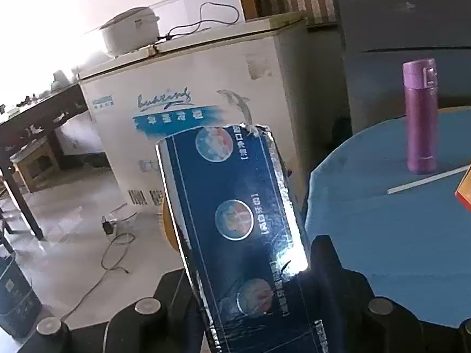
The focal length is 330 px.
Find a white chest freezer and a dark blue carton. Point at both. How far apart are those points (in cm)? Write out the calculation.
White chest freezer: pixel (201, 92), depth: about 128.0 cm
Dark blue carton: pixel (239, 237), depth: about 9.9 cm
Difference across the image: about 36.6 cm
Depth difference = 128.0 - 9.9 = 118.1 cm
Distance = sqrt(difference across the image^2 + depth difference^2) = sqrt(36.6^2 + 118.1^2) = 123.6 cm
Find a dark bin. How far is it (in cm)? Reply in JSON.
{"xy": [4, 296], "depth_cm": 101.3}
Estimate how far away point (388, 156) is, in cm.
68.4
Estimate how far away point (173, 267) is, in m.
1.40
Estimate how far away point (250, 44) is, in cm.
112.1
